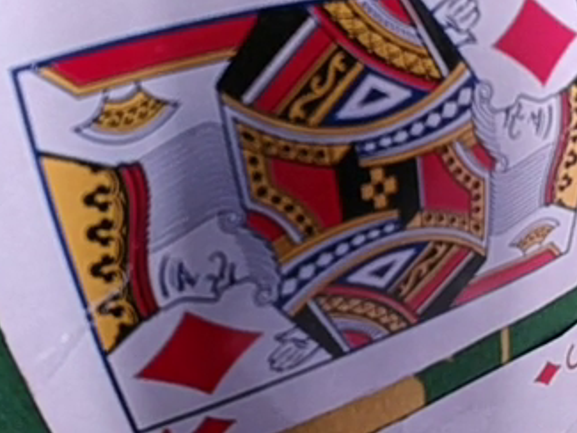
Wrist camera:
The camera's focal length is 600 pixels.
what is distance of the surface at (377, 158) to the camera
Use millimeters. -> 66 millimeters
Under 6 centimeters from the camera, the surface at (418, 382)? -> no
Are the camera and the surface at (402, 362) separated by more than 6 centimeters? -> yes
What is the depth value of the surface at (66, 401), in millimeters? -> 62 millimeters
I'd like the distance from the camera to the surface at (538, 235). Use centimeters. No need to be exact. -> 8 centimeters
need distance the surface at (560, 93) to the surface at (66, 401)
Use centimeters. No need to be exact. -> 7 centimeters
